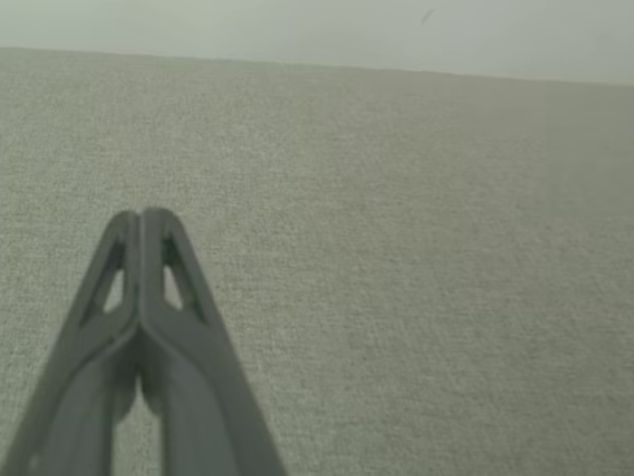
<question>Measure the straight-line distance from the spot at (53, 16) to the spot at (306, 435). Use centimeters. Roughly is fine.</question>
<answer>52 centimeters</answer>
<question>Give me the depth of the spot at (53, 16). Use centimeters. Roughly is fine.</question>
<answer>58 centimeters</answer>
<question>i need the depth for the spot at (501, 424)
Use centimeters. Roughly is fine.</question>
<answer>24 centimeters</answer>
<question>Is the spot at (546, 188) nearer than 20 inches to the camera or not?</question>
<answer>Yep</answer>
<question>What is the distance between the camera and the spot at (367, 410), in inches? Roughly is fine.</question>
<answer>9 inches</answer>
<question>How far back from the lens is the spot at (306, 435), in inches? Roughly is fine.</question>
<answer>9 inches</answer>
